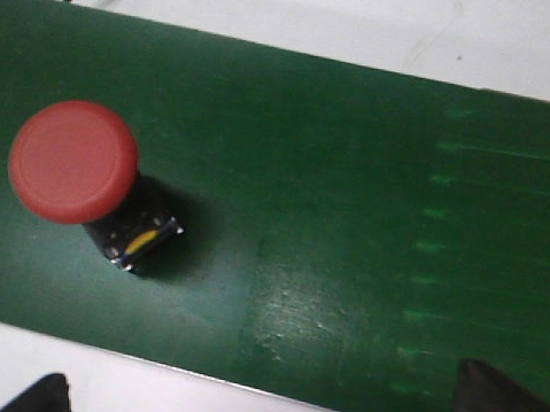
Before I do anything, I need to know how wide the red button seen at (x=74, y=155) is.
3.7 cm

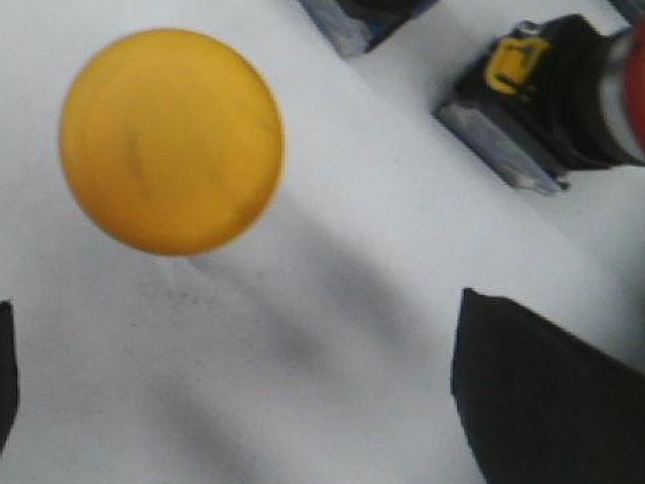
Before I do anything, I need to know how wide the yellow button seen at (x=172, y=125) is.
3.8 cm

